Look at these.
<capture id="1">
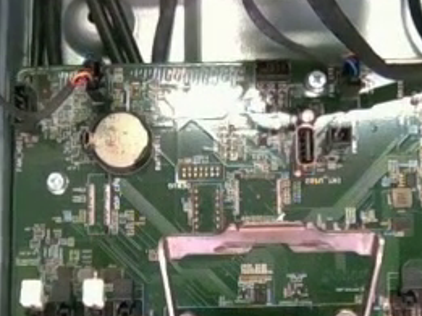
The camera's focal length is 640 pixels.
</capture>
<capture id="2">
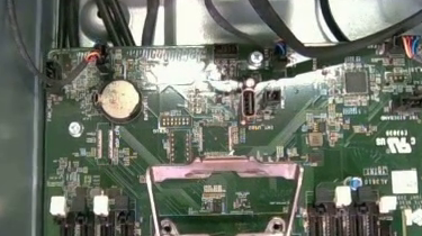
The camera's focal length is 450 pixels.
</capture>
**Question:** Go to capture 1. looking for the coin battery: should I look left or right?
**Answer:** left

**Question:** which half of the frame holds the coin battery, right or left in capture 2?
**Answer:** left

